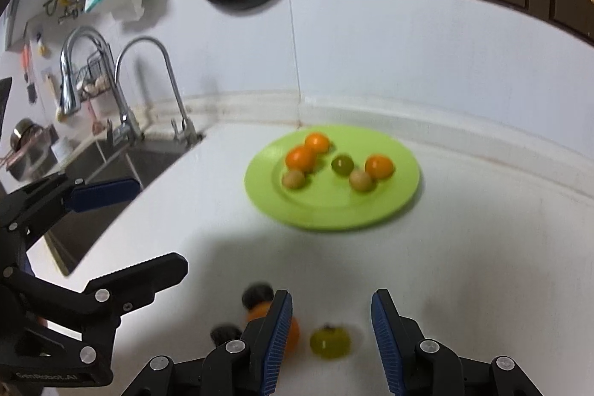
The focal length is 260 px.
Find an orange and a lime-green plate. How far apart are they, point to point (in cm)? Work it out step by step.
Orange: pixel (300, 158), depth ≈ 30.9 cm
Lime-green plate: pixel (326, 205), depth ≈ 29.1 cm
Difference across the image ≈ 6.6 cm
Depth difference = 30.9 − 29.1 = 1.8 cm
Straight-line distance = √(difference across the image² + depth difference²) = √(6.6² + 1.8²) = 6.8 cm
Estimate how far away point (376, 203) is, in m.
0.28
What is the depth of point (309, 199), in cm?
29.9
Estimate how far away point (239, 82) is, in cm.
43.7
